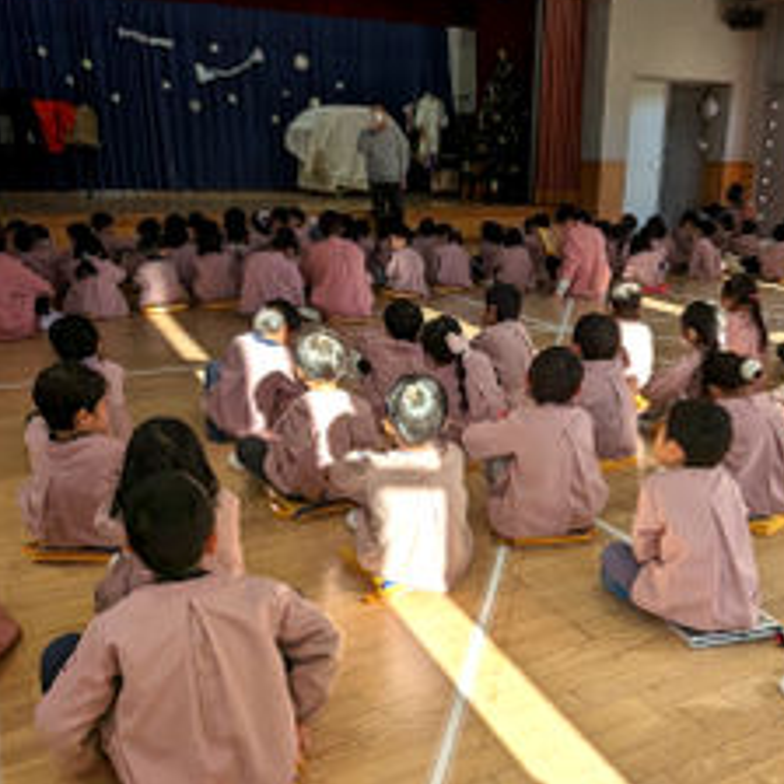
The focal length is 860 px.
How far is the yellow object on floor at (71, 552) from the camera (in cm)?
310.0
